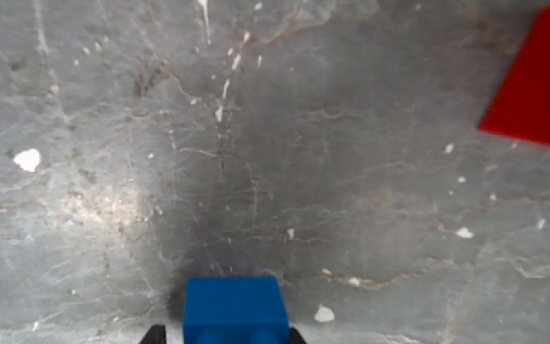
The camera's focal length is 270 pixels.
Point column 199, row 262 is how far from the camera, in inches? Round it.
4 inches
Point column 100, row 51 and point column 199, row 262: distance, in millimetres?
66 millimetres
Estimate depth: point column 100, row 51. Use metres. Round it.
0.07 metres
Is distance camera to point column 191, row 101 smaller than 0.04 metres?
no
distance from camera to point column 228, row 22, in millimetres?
71 millimetres
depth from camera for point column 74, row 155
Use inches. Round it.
3 inches
